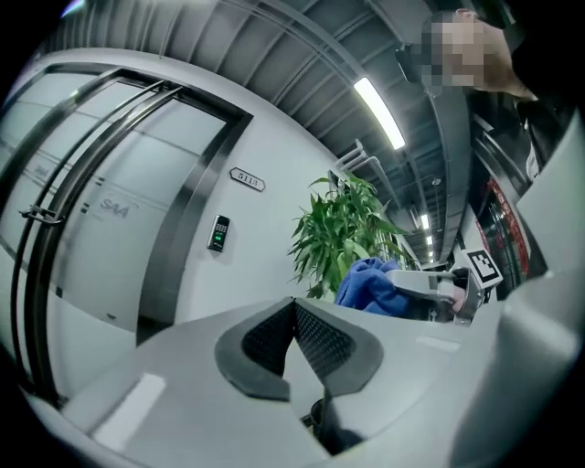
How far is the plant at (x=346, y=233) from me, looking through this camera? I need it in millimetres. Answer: Maybe 648mm.
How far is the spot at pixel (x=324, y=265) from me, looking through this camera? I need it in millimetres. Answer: Maybe 549mm.
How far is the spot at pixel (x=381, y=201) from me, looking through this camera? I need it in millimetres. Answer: Maybe 3116mm.
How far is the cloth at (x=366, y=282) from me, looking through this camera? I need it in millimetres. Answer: Maybe 163mm.
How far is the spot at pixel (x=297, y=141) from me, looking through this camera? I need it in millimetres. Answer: Maybe 1534mm.
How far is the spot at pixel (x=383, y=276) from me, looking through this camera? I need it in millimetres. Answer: Maybe 157mm.
